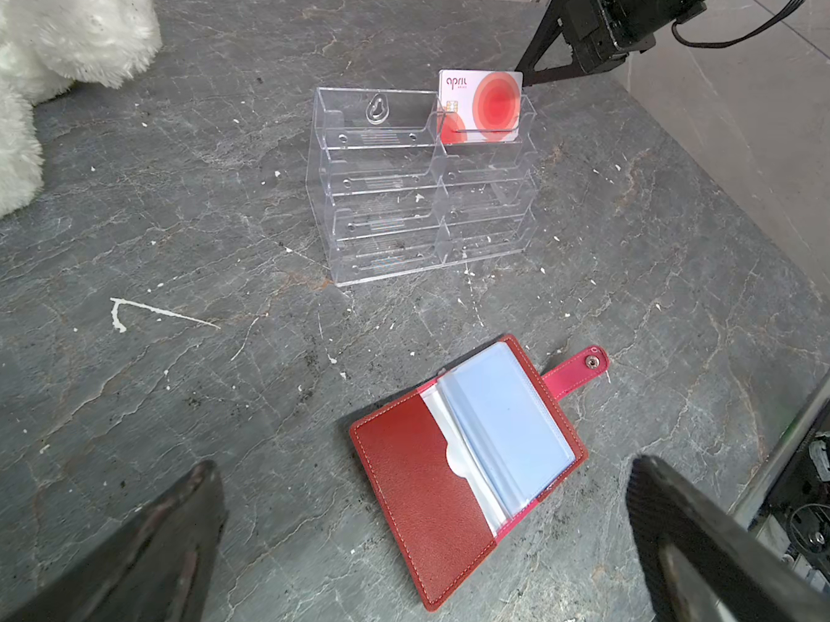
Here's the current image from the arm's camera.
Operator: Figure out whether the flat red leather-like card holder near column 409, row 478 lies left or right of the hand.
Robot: left
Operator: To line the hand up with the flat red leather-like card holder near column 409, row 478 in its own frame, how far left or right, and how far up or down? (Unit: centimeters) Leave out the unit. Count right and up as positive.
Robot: -1.2, -15.1
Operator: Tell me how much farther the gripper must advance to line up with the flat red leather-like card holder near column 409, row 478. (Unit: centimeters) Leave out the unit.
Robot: 11.4
